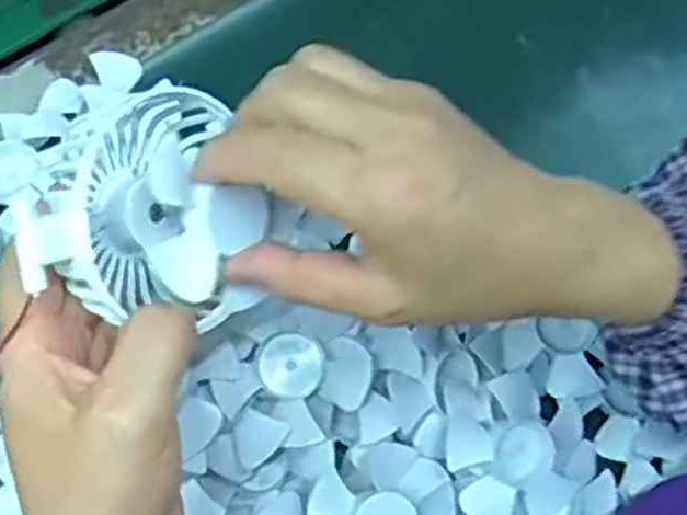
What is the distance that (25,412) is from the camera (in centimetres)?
26.8

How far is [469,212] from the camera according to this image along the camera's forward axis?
27.9 cm

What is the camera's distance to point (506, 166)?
0.982 ft

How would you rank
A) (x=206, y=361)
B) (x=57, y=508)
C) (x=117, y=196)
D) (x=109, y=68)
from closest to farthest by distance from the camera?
(x=57, y=508) → (x=117, y=196) → (x=206, y=361) → (x=109, y=68)

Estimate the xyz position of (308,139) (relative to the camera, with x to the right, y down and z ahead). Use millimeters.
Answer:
(-11, -39, 283)

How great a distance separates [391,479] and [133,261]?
0.562ft

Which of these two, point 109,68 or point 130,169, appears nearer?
point 130,169

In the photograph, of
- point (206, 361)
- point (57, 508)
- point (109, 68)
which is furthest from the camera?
point (109, 68)

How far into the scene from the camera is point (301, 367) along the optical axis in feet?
1.309

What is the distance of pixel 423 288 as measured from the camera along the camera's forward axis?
28.8 centimetres

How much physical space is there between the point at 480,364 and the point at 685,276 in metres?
0.120

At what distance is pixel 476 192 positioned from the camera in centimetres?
28.2

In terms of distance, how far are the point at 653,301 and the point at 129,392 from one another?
18.5cm

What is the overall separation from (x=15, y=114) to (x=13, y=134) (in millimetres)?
13

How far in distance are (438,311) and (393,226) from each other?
0.038 m

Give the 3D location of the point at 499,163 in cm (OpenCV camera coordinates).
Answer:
(5.3, -3.2, 29.8)

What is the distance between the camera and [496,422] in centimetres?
40.5

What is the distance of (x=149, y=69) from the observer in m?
0.469

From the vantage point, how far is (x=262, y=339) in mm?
392

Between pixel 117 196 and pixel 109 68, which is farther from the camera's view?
pixel 109 68

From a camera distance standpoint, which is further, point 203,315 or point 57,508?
point 203,315

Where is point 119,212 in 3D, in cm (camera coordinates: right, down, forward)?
(-8.0, -1.6, 30.9)

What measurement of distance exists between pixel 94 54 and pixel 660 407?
13.20 inches
